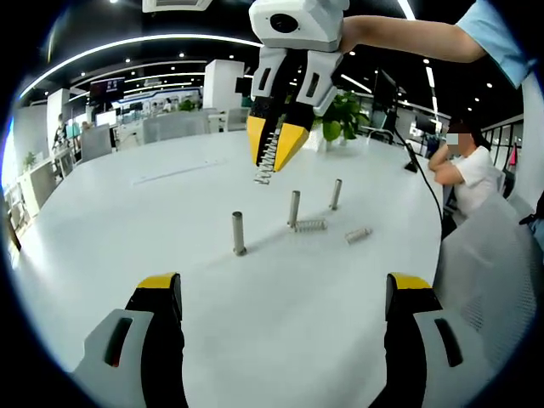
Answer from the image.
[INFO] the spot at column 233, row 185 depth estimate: 384 mm
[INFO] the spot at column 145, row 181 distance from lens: 373 mm
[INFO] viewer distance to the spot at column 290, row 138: 149 mm
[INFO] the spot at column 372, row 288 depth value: 172 mm
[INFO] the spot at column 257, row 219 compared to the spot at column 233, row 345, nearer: The spot at column 233, row 345
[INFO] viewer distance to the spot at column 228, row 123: 2880 mm
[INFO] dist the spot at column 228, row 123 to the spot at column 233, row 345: 3234 mm
